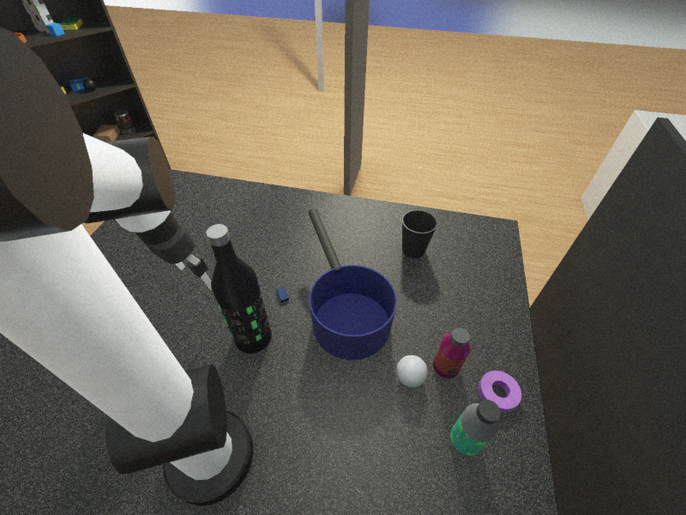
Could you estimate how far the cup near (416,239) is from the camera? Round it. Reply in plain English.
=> The depth is 33 inches.
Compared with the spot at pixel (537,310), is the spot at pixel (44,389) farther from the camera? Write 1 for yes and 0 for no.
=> 0
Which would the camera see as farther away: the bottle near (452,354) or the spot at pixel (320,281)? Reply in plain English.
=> Farther: the spot at pixel (320,281)
